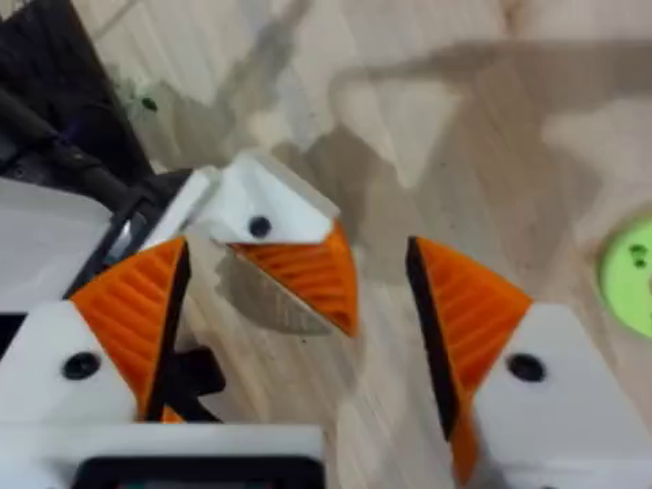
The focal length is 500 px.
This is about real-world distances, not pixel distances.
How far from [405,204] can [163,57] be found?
0.731ft

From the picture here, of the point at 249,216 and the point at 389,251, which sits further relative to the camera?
the point at 389,251

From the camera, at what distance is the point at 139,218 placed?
8.23 inches

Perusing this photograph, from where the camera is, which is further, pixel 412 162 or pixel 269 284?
pixel 269 284

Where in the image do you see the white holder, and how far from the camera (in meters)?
[257, 216], 0.217 meters

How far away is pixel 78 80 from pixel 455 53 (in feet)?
0.977

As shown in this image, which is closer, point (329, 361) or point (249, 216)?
point (249, 216)

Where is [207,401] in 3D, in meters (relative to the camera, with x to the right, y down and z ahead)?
(-0.117, 0.154, 0.482)

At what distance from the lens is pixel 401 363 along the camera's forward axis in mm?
417

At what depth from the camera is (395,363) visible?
0.418m

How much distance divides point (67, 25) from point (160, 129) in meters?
0.113

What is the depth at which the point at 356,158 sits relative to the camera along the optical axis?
37.4 cm

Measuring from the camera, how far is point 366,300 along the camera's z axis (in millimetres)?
407

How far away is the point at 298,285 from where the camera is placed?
0.236 meters

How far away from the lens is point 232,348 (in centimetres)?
45.4

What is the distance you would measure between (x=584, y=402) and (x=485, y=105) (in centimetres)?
27.0

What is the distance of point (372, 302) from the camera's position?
1.333ft

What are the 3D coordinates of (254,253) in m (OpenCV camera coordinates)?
(-0.034, 0.004, 0.236)
